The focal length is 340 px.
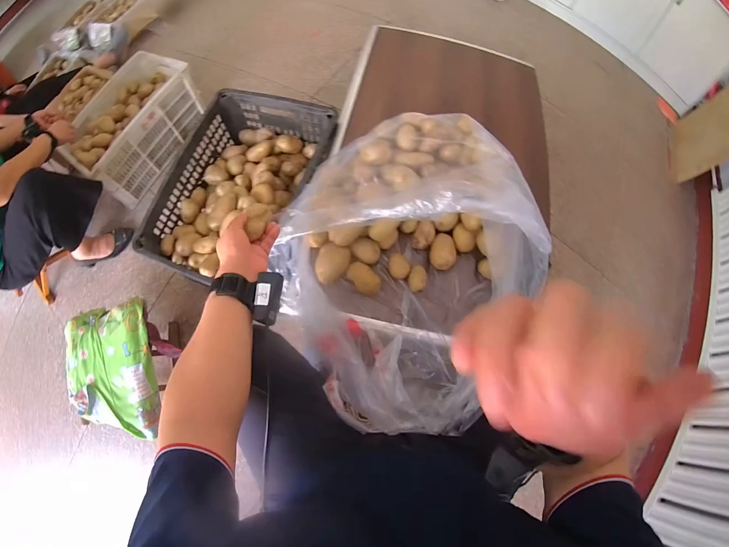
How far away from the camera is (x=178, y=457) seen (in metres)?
0.263

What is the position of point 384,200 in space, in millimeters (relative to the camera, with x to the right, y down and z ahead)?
(37, -133, 612)

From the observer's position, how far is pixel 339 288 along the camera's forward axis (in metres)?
0.678

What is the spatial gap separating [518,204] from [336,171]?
35.3 cm

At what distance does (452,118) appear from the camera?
0.668 m

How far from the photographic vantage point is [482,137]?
642mm

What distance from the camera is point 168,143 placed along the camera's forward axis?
3.146 feet

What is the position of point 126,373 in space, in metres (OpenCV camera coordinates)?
(-0.547, 0.243, 0.628)

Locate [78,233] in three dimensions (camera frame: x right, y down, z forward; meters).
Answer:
(-0.817, -0.109, 0.720)

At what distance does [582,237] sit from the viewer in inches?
42.74

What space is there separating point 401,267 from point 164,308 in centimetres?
72.4

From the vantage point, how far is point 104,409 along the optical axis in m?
0.607

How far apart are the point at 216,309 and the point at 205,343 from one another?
0.175 feet

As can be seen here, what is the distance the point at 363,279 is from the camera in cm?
63.2

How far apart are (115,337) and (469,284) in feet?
2.680

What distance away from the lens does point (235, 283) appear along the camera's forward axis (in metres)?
0.436
